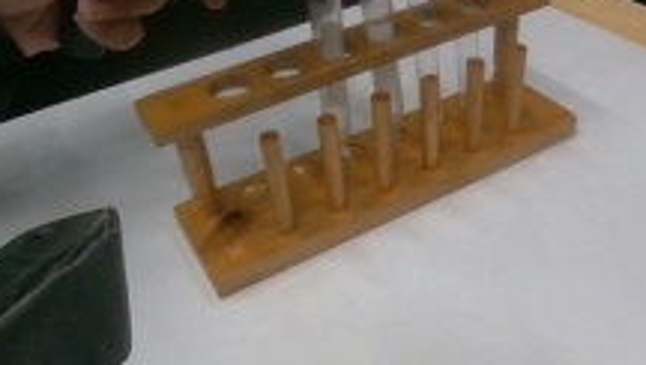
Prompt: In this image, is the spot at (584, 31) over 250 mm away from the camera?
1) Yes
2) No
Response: 1) Yes

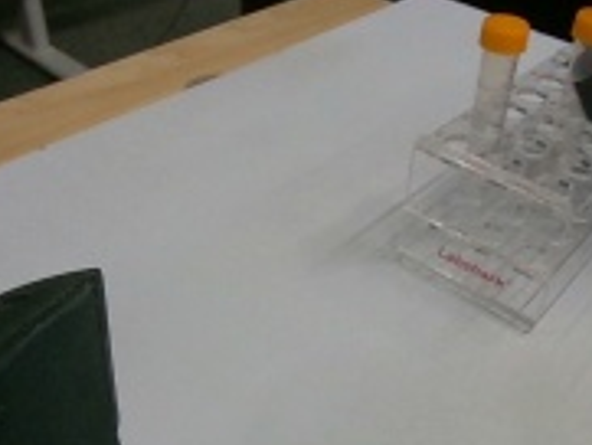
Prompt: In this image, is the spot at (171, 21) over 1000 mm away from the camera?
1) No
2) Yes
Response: 2) Yes

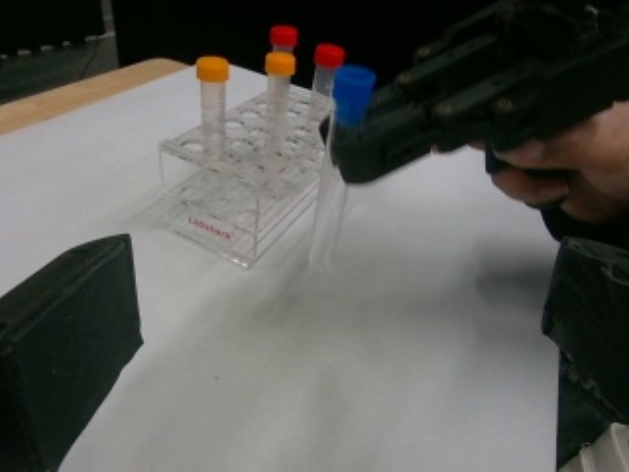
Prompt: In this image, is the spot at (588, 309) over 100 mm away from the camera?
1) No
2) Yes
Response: 1) No

